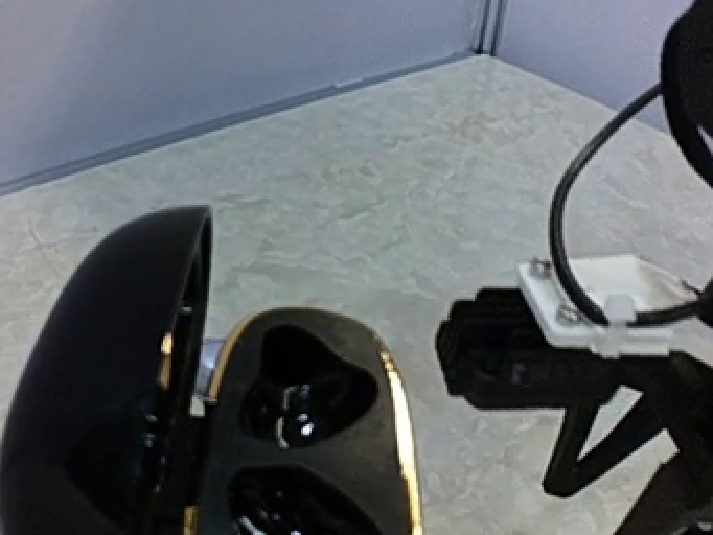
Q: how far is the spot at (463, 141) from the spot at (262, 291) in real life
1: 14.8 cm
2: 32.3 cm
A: 2: 32.3 cm
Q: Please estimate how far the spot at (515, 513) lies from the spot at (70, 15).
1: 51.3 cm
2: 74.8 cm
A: 1: 51.3 cm
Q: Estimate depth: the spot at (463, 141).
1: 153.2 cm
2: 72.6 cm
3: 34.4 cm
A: 2: 72.6 cm
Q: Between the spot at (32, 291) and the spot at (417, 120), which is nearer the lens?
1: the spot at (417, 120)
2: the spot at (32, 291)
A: 2: the spot at (32, 291)
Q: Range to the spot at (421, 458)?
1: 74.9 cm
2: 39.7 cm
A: 2: 39.7 cm
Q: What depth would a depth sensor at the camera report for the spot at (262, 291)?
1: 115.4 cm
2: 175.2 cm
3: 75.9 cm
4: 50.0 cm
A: 4: 50.0 cm
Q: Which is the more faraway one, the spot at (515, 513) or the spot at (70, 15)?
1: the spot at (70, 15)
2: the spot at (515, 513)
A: 1: the spot at (70, 15)
